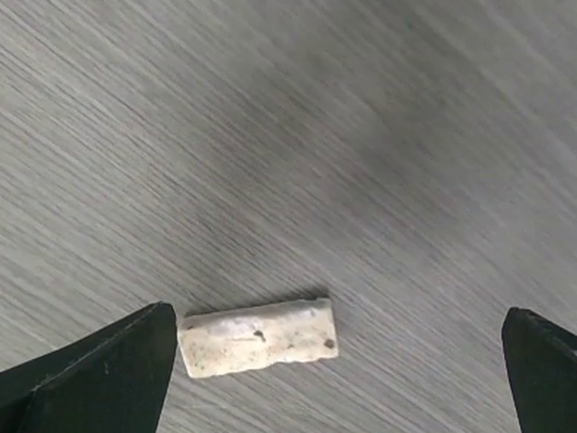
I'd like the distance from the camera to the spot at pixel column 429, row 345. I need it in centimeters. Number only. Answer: 21.1
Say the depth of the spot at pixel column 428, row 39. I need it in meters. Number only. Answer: 0.175
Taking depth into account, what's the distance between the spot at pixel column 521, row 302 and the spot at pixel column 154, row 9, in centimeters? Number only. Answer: 15.9
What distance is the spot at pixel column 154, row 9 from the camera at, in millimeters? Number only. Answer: 174
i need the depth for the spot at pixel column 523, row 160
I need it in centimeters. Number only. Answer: 18.7
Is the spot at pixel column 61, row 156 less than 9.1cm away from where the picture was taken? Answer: no
